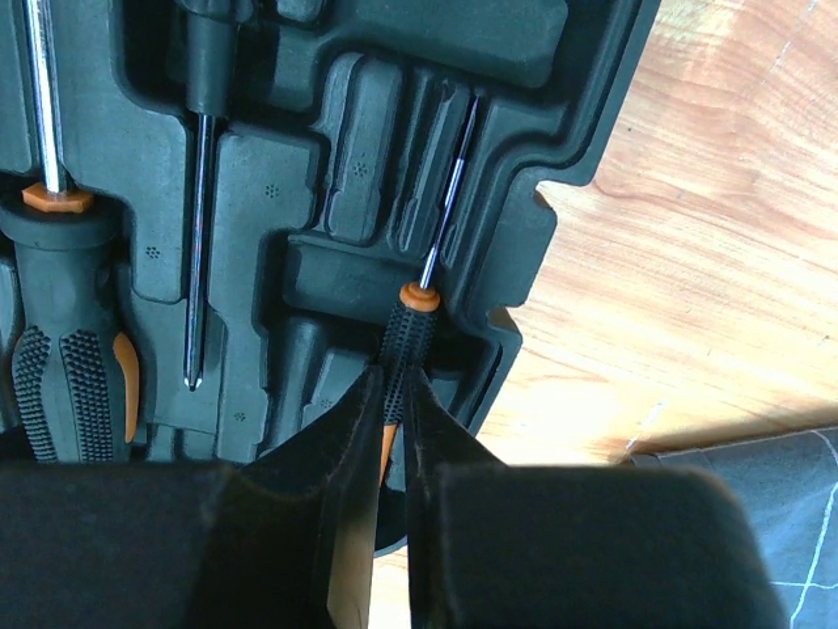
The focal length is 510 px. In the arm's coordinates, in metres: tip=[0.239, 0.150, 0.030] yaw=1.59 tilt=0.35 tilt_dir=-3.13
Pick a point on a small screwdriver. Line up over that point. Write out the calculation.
Small screwdriver: at (410, 334)
Going straight down, the gripper lands at: (395, 332)
Offset right in the image ≈ 0.005 m
Offset up in the image ≈ 0.015 m
Image right, in the arm's axes = (cos(yaw), sin(yaw)) = (cos(1.59), sin(1.59)) = (-0.019, 1.000)
Image up, in the arm's axes = (-sin(yaw), cos(yaw)) = (-1.000, -0.019)
Move = offset right · image right + offset up · image up = 0.005 · (-0.019, 1.000) + 0.015 · (-1.000, -0.019) = (-0.015, 0.005) m
New position = tip + move = (0.239, 0.150) + (-0.015, 0.005) = (0.224, 0.155) m
Length of the move = √((-0.015)² + 0.005²) = 0.016 m
Lined up already (within 0.02 m)? 0.016 < 0.02, so yes
